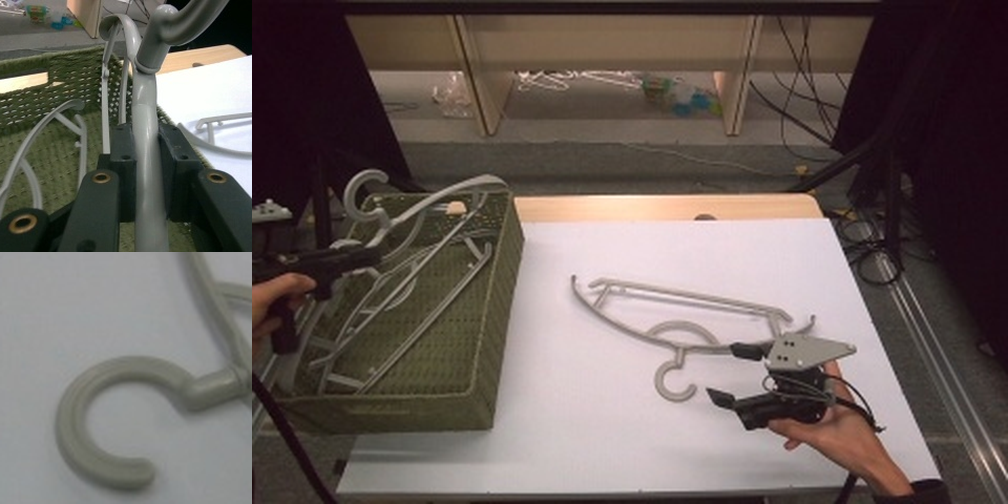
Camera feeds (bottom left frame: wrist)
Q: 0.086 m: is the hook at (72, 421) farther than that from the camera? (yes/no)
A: Yes.
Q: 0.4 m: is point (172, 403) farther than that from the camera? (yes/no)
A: No.
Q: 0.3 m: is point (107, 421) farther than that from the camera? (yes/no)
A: No.
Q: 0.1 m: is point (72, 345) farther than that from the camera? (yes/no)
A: Yes.
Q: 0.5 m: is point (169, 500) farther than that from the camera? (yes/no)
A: No.
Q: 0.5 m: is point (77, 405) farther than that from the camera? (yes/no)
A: No.
